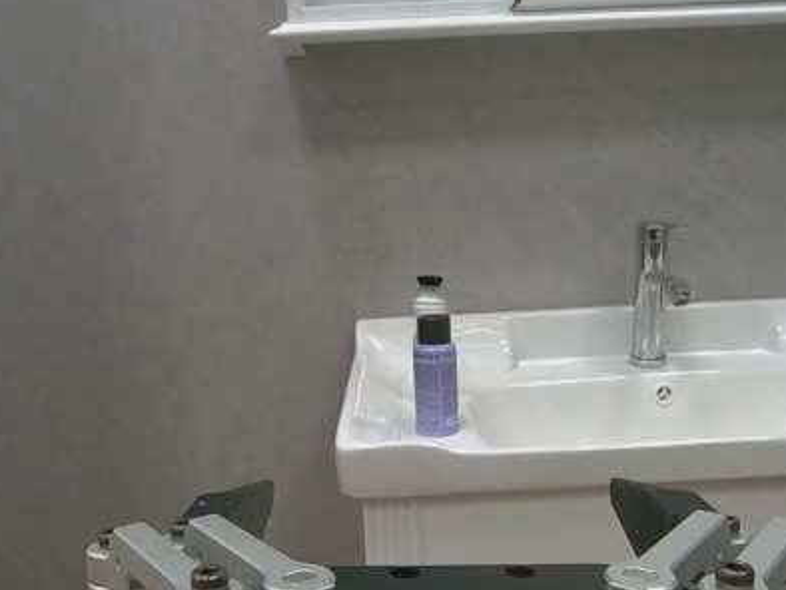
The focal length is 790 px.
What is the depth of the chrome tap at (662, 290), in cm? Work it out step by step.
Real size ≈ 19.4 cm
Edges: (658, 366), (667, 223)
Apparent size = sqrt((667 - 658)^2 + (366 - 223)^2) = 143 px
Distance from the camera = focal length * real size / apparent size = 790 * 19.4 / 143 = 107.2 cm
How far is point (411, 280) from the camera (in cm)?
110.3
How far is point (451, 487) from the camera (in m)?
0.667
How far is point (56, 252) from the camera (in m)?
1.095
